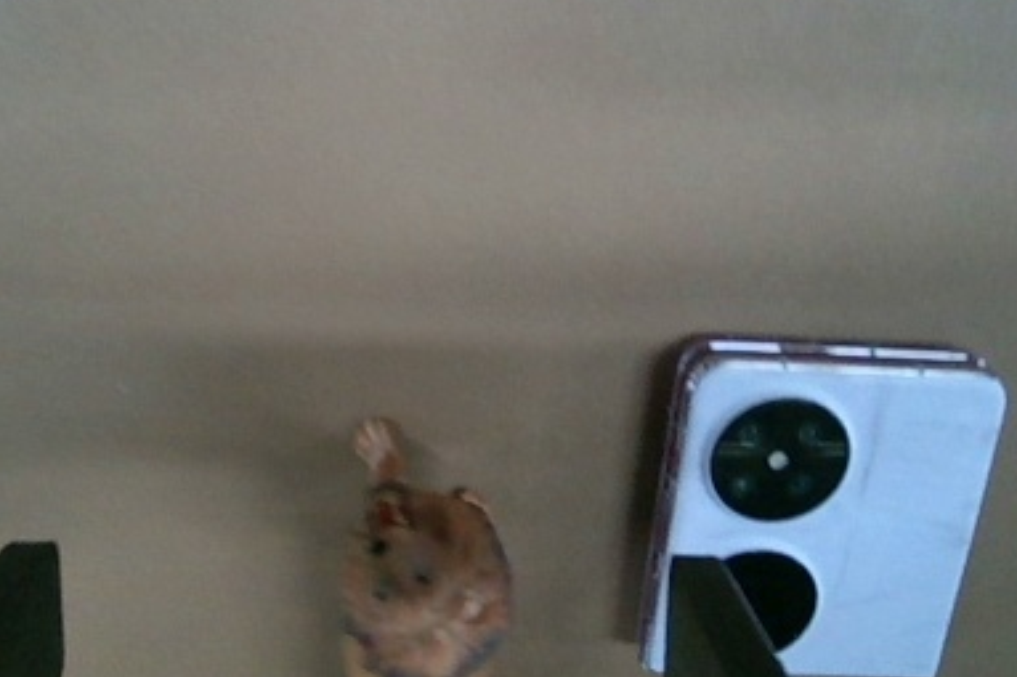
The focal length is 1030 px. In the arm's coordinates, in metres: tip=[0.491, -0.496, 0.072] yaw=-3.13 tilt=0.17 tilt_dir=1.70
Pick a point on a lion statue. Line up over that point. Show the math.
Lion statue: pixel (423, 641)
Spot straight below the gripper: (369, 564)
Error right in the picture ≈ 0.009 m
Error up in the picture ≈ -0.013 m
Picture right, in the arm's axes = (cos(yaw), sin(yaw)) = (cos(-3.13), sin(-3.13)) = (-1.000, -0.012)
Picture up, in the arm's axes = (-sin(yaw), cos(yaw)) = (0.012, -1.000)
Move = error right × picture right + error up × picture up = 0.009 × (-1.000, -0.012) + (-0.013) × (0.012, -1.000) = (-0.009, 0.013) m
New position = tip + move = (0.491, -0.496) + (-0.009, 0.013) = (0.482, -0.483) m
Length of the move = √((-0.009)² + 0.013²) = 0.016 m
Lined up to begin with (within 0.02 m)? 0.016 < 0.02, so yes
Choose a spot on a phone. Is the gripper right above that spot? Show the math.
Phone: pixel (824, 511)
Spot straight below the gripper: (369, 564)
Error right in the picture ≈ 0.101 m
Error up in the picture ≈ -0.021 m, ignoring height (the point only appears above the landing spot because of the viewpoint)
Picture right, in the arm's axes = (cos(yaw), sin(yaw)) = (cos(-3.13), sin(-3.13)) = (-1.000, -0.012)
Picture up, in the arm's axes = (-sin(yaw), cos(yaw)) = (0.012, -1.000)
Move = error right × picture right + error up × picture up = 0.101 × (-1.000, -0.012) + (-0.021) × (0.012, -1.000) = (-0.101, 0.020) m
New position = tip + move = (0.491, -0.496) + (-0.101, 0.020) = (0.390, -0.476) m
Length of the move = √((-0.101)² + 0.020²) = 0.103 m
Lined up (within 0.02 m)? 0.103 ≥ 0.02, so no
